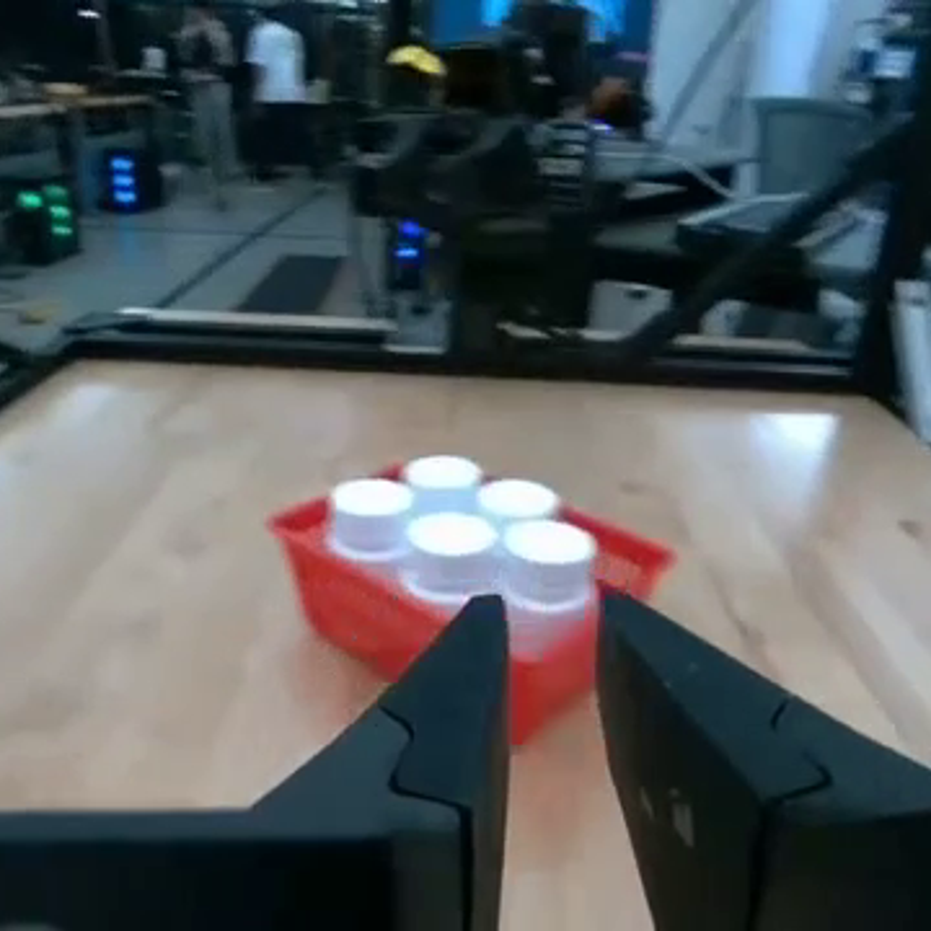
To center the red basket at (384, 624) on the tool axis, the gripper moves 4.5 cm left and 12.1 cm down.
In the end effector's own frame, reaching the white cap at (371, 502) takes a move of 5.3 cm left, 8.2 cm down and 24.6 cm forward.
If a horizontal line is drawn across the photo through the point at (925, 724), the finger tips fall above it.
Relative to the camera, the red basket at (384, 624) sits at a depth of 34.7 cm.
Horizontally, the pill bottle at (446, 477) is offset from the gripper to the left.
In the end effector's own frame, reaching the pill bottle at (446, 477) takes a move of 2.1 cm left, 7.9 cm down and 27.0 cm forward.
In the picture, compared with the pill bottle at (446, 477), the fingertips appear lower.
